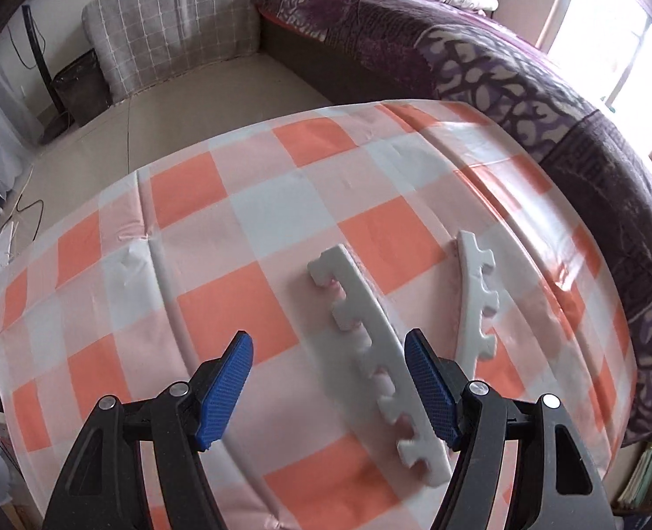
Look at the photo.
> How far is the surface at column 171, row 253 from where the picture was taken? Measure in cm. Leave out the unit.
15.7
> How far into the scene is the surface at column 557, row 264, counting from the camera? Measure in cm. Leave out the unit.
17.1
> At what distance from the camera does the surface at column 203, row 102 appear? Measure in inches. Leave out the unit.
26.7
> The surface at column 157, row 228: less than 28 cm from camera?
yes
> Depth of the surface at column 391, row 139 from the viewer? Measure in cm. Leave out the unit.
21.6
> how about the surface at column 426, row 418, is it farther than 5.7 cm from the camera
yes
